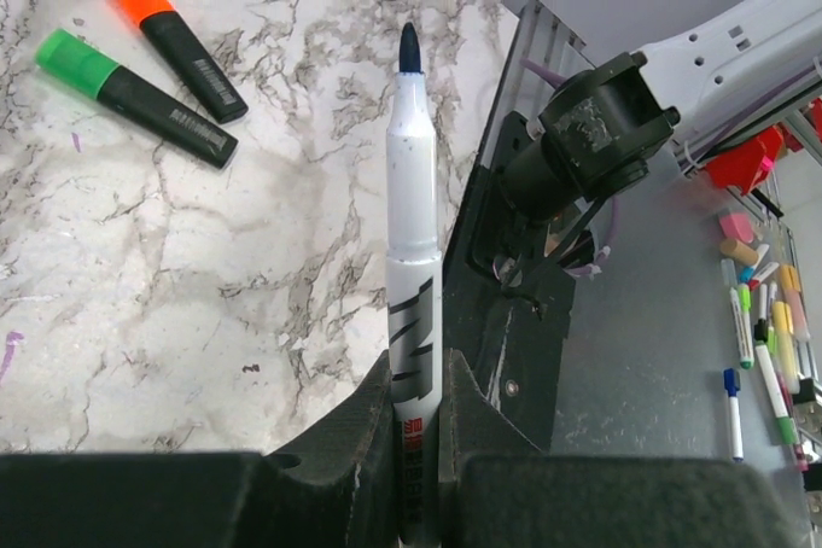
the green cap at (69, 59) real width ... 0.023 meters
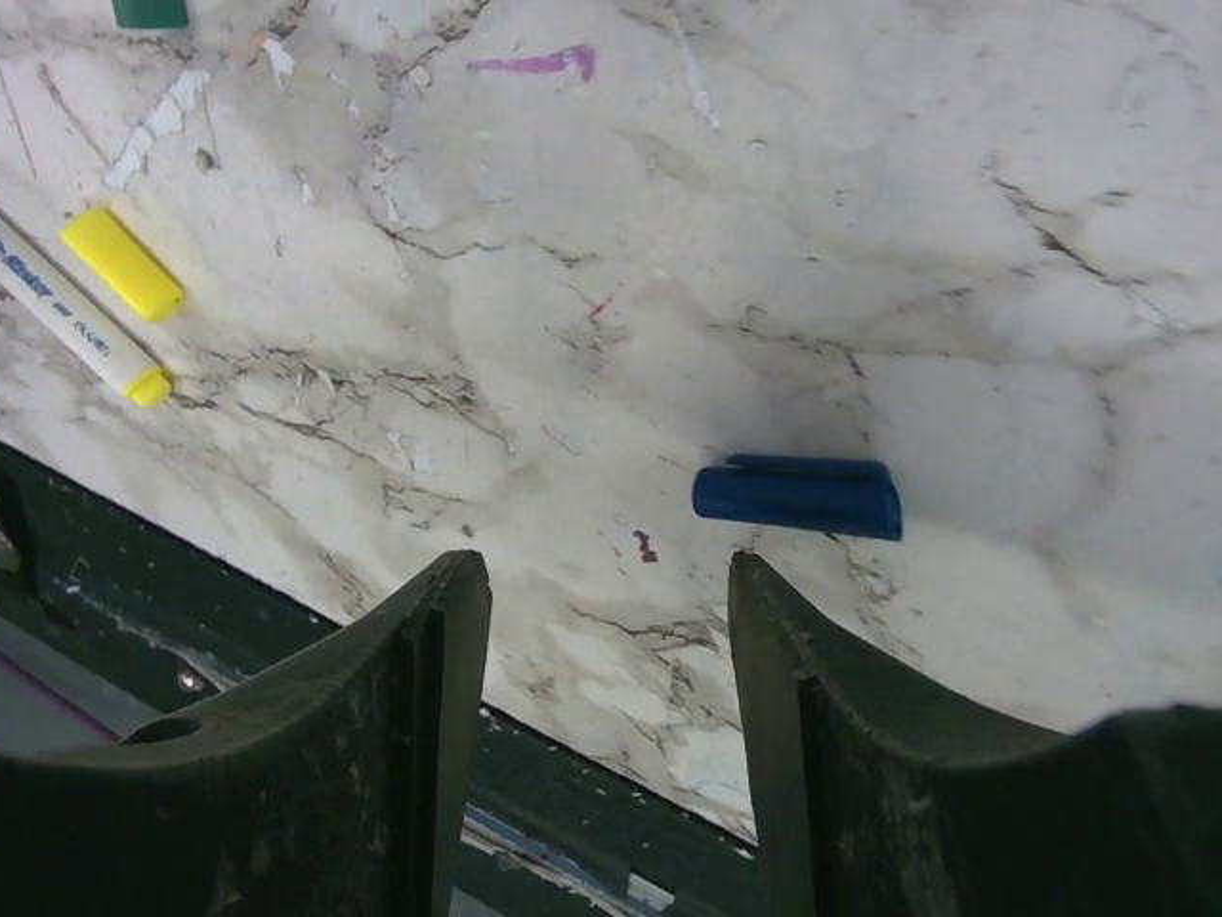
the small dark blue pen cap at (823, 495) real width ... 0.014 meters
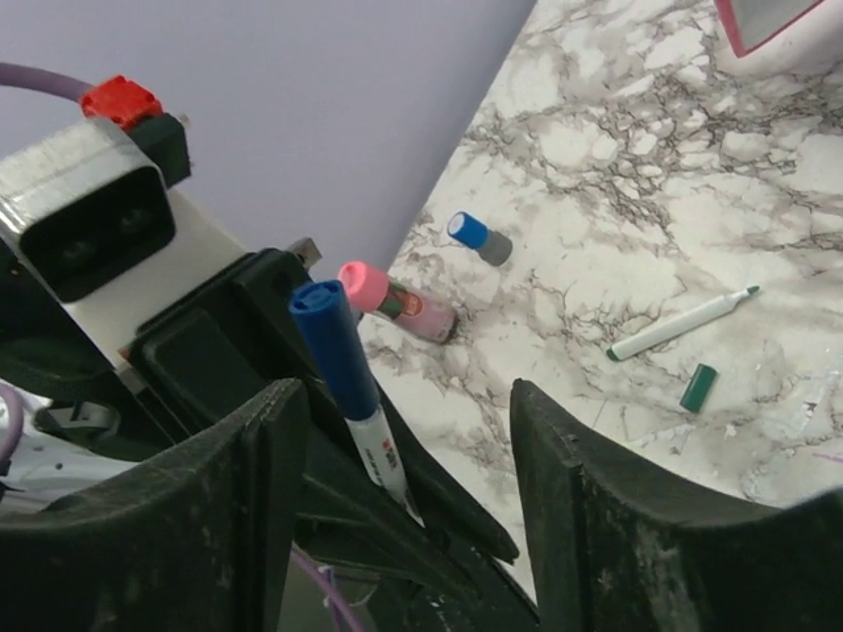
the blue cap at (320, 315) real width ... 0.011 meters
